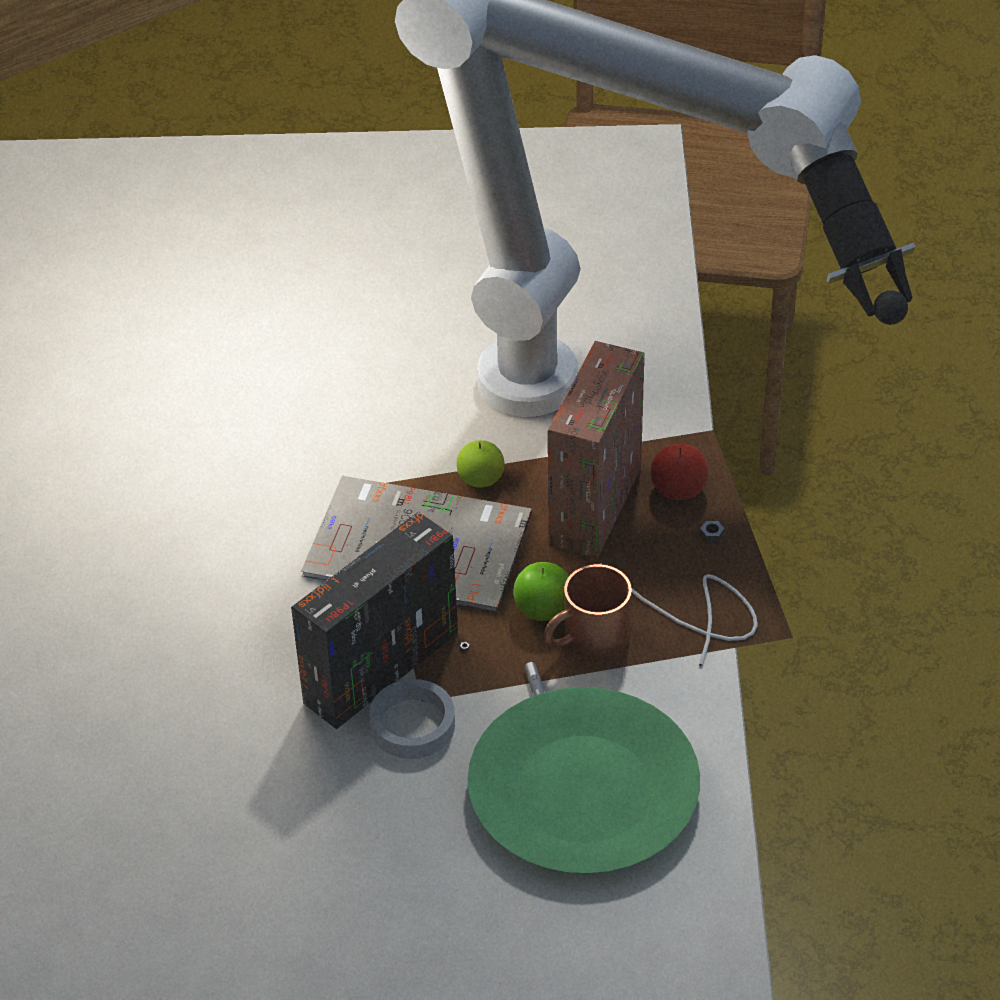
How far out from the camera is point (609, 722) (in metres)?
2.777

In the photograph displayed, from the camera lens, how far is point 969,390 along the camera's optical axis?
436.9 centimetres

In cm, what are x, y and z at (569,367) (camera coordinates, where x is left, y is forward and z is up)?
(-9.1, 315.6, 17.3)

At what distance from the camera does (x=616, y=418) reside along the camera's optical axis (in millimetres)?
2876

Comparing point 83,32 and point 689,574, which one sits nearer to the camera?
point 689,574

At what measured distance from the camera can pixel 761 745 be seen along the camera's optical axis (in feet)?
12.524

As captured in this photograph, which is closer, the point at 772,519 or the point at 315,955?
the point at 315,955

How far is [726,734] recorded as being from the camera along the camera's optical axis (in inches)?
109.22

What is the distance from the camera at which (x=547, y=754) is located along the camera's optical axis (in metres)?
2.754

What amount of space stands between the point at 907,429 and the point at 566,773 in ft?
5.747

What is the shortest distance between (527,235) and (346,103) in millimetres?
2117

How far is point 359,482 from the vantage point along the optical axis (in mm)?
3054

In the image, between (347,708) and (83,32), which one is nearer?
(347,708)

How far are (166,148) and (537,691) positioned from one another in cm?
117.8

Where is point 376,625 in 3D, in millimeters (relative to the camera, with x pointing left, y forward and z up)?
(140, 2739, -142)

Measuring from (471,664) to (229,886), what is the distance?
16.02 inches

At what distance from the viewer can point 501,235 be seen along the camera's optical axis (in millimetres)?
2970
